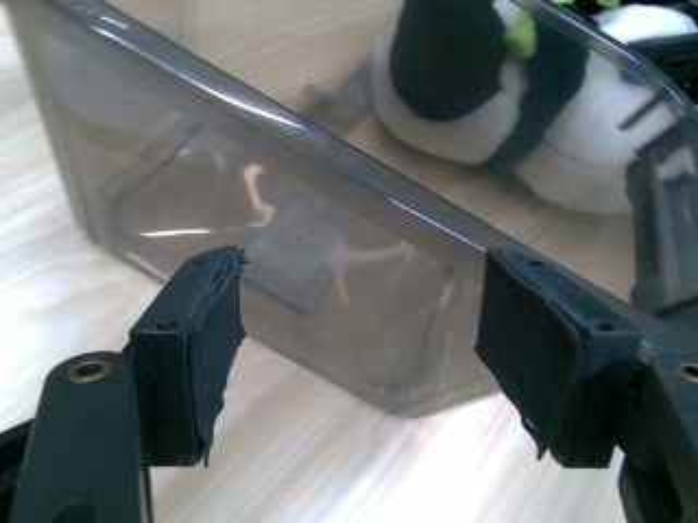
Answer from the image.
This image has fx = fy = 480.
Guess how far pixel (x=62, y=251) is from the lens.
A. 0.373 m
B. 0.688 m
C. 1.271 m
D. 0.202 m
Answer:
D
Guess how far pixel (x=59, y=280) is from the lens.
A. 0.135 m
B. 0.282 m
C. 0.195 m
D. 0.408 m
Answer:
C
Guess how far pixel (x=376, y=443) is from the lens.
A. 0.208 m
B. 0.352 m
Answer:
A
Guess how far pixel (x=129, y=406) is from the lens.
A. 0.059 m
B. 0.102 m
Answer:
A
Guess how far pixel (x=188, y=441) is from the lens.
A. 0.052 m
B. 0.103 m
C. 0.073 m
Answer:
C
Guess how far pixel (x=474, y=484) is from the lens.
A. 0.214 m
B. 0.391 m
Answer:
A
